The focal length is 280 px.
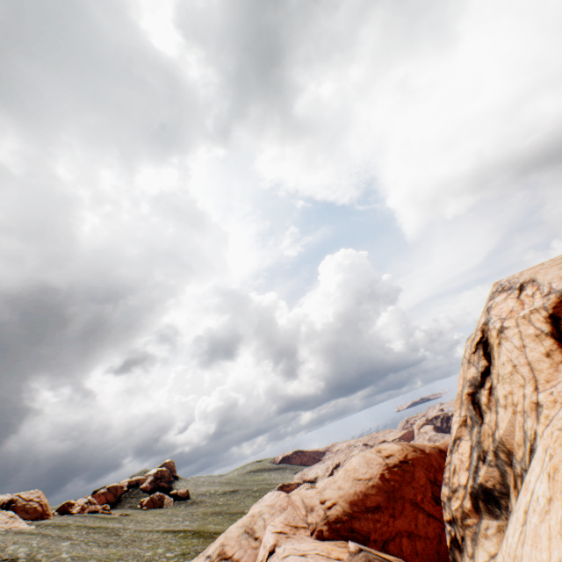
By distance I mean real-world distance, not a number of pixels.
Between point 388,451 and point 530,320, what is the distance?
571 inches

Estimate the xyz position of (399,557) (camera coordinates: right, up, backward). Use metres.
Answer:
(6.49, -15.06, -15.32)

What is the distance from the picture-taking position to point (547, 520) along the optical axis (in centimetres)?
709

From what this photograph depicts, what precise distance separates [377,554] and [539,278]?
12.6 metres

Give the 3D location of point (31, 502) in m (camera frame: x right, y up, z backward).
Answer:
(-50.43, -44.75, -56.72)

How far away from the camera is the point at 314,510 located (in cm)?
1836

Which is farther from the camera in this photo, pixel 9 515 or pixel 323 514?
pixel 9 515

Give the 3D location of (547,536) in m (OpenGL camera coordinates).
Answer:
(6.56, -6.28, -6.91)

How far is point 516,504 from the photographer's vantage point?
29.9ft

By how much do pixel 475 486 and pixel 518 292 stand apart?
796cm

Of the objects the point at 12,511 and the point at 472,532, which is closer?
the point at 472,532

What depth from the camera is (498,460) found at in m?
10.6

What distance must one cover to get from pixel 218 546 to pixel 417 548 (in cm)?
1166

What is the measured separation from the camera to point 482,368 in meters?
12.5

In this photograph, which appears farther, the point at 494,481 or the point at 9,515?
the point at 9,515

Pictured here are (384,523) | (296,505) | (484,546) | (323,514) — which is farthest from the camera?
(296,505)

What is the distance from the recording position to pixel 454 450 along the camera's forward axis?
44.1ft

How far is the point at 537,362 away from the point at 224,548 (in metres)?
19.6

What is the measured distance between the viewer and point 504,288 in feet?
41.5

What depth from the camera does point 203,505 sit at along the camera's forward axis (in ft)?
256

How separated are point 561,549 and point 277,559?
1360cm

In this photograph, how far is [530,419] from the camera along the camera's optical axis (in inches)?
364

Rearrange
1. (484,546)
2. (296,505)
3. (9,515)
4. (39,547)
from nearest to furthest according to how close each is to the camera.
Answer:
(484,546)
(296,505)
(39,547)
(9,515)
